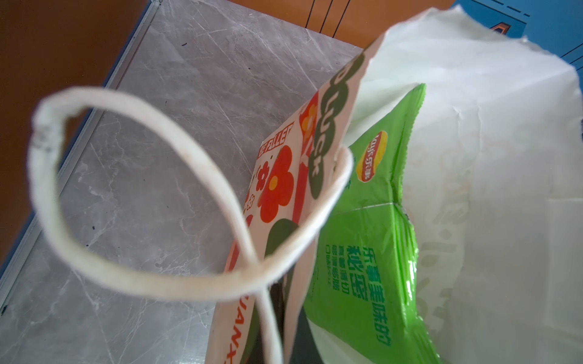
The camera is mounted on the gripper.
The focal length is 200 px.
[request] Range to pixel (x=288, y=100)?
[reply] Around 0.414 m
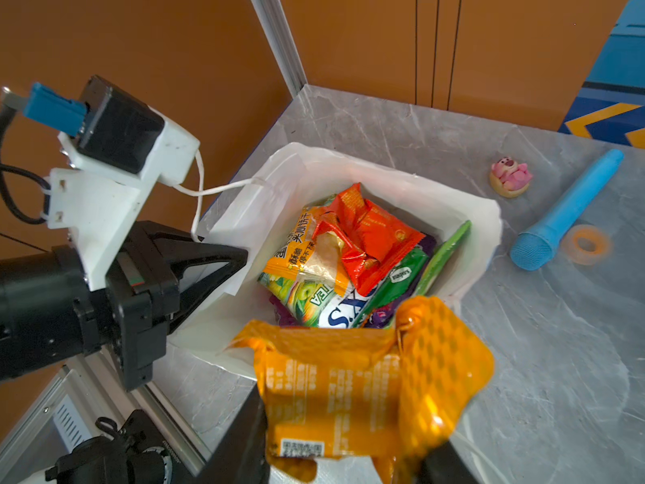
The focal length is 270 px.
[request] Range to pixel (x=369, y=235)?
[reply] Around 0.247 m
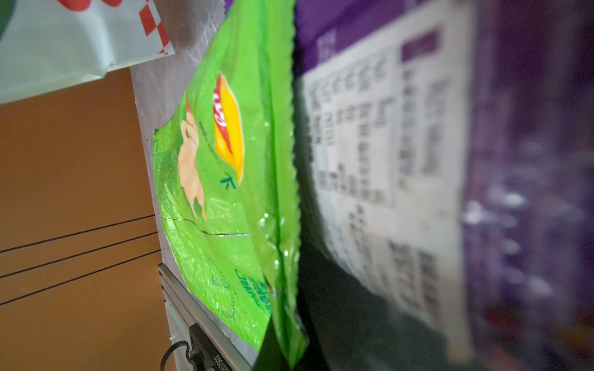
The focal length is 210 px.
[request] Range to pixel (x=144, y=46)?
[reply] Around 0.132 m
